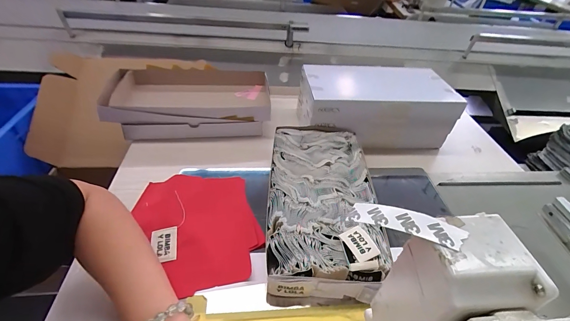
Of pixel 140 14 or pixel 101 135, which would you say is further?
pixel 140 14

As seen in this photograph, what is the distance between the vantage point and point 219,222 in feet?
1.39

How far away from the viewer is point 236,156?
22.73 inches

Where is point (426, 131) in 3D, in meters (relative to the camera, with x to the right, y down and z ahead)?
(0.300, -0.061, 0.607)

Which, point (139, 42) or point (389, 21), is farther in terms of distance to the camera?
point (389, 21)

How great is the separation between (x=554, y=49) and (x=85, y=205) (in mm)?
1828

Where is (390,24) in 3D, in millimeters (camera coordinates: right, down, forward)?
(542, -695, 1469)

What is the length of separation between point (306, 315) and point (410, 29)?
1.58 meters

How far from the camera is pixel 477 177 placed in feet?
1.86

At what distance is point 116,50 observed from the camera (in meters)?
0.99

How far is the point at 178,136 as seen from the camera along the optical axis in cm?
59.1

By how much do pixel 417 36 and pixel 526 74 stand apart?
0.53m

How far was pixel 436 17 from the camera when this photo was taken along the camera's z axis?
1828 mm

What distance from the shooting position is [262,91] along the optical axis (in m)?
0.70

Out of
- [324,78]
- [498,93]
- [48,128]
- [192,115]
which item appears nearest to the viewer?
[192,115]

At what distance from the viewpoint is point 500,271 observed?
13.2 centimetres

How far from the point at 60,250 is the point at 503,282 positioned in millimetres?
380

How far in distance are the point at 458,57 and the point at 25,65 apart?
1.60 metres

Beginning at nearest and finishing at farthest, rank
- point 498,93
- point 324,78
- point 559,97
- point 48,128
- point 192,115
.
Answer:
1. point 192,115
2. point 324,78
3. point 48,128
4. point 498,93
5. point 559,97

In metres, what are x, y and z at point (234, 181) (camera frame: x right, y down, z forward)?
(-0.087, 0.036, 0.496)

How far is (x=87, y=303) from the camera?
0.35m

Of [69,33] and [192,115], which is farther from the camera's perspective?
[69,33]

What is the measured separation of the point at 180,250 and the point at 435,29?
1.69m
